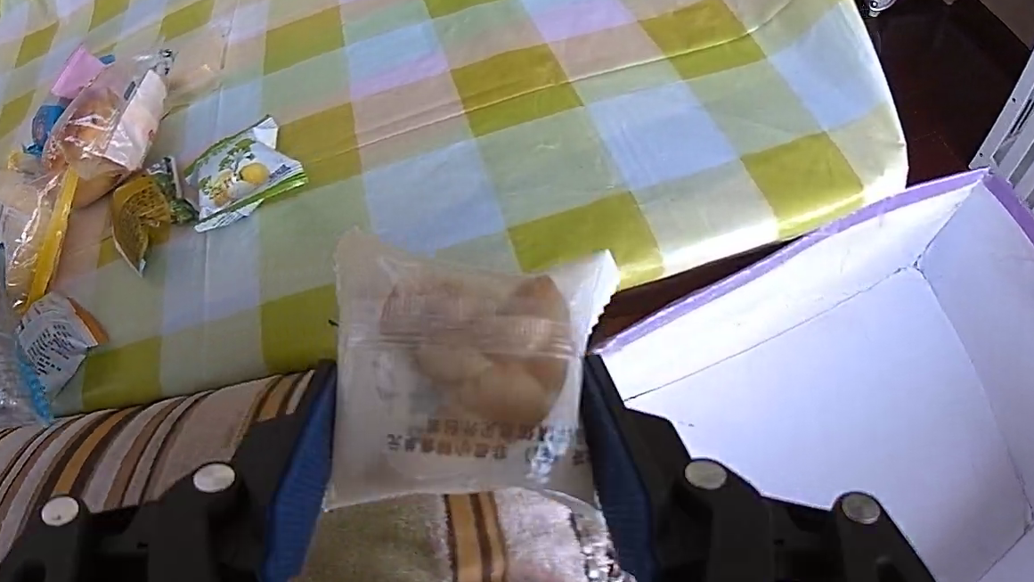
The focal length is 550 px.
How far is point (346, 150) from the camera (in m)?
0.28
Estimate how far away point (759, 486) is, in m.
0.26
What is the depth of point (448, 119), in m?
0.27
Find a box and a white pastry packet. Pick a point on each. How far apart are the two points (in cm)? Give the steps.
Box: at (921, 356), depth ≈ 27.7 cm
White pastry packet: at (461, 367), depth ≈ 11.1 cm
Offset in the image plane ≈ 32.5 cm
Depth offset = 27.7 − 11.1 = 16.6 cm
Total distance = √(offset in the image plane² + depth offset²) = √(32.5² + 16.6²) = 36.5 cm
